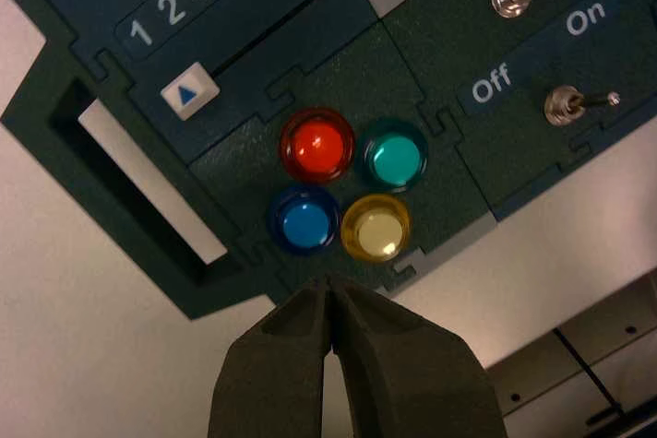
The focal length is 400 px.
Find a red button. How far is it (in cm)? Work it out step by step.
Position in the image: (318, 147)
Opposite edges: (317, 107), (317, 183)
Apparent size = 183 - 107 = 76 px
Real size ≈ 3.1 cm
Depth = focal length · real size / apparent size = 400 · 3.1 / 76 = 16.3 cm
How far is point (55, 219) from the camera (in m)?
0.256
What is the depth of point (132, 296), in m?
0.277
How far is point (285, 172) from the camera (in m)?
0.173
